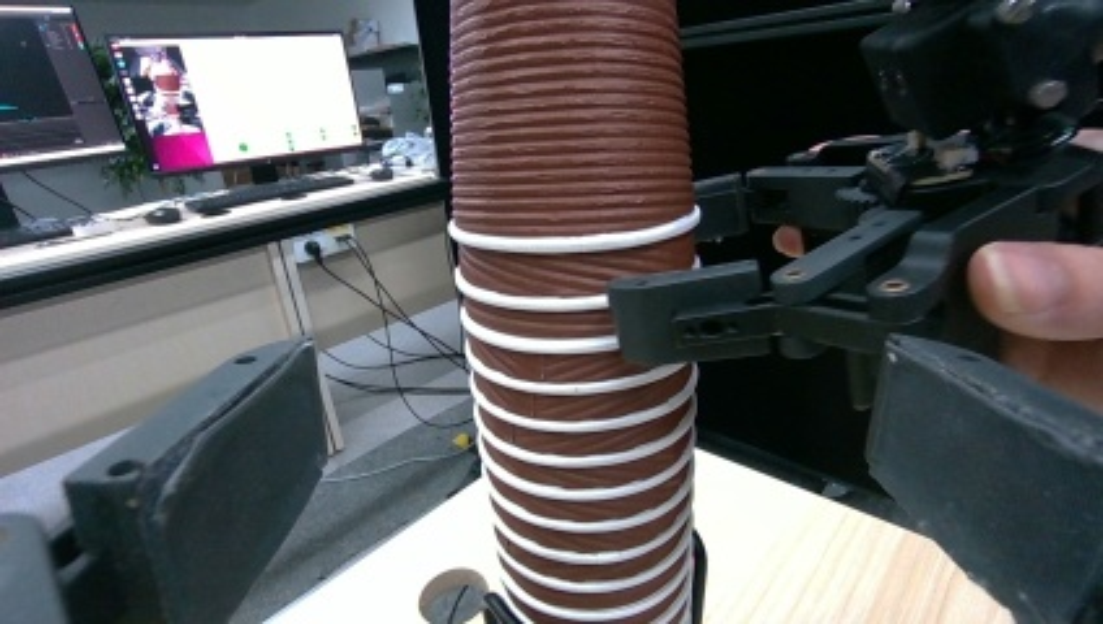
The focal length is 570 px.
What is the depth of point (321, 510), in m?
1.470
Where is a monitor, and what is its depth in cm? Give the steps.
Position in the image: (240, 97)
Edge pixels: (233, 35), (235, 165)
Span in the image = √((235 - 233)² + (165 - 35)²) = 130 px
Actual span ≈ 35.4 cm
Depth = focal length × actual span / span in the image = 570 × 35.4 / 130 = 155.2 cm
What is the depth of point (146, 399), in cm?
130.7
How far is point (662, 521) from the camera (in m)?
0.206
